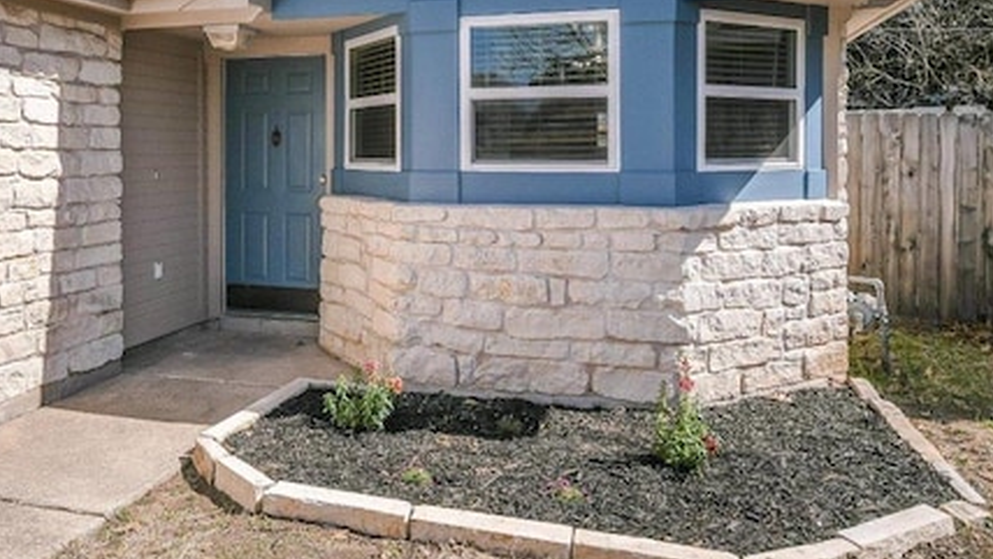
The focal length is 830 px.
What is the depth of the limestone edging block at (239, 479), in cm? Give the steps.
Endpoints: (215, 462), (265, 493)
True span ≈ 28.4 cm
Span in pixels = √((265 − 215)² + (493 − 462)²) = 59 px
Depth = focal length × true span / span in pixels = 830 × 28.4 / 59 = 399.5 cm
